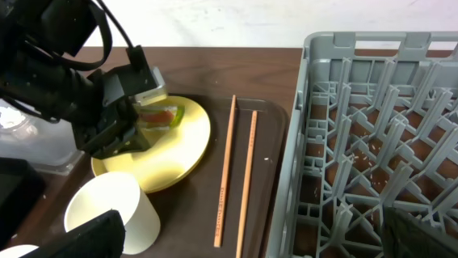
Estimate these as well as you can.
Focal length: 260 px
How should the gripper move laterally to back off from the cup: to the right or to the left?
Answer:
right
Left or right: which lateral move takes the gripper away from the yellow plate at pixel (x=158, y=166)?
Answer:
right
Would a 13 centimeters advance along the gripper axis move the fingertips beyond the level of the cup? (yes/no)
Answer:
no
